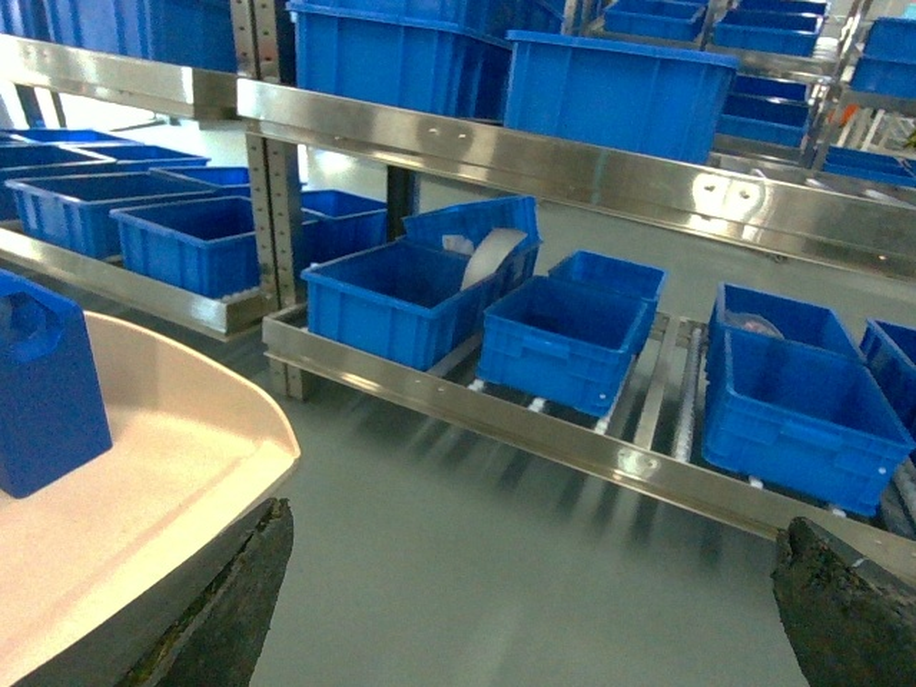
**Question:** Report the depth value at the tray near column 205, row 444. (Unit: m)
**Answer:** 0.296 meters

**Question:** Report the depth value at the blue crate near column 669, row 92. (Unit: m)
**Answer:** 0.869 meters

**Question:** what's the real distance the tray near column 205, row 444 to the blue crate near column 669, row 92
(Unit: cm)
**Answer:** 85.4 centimeters

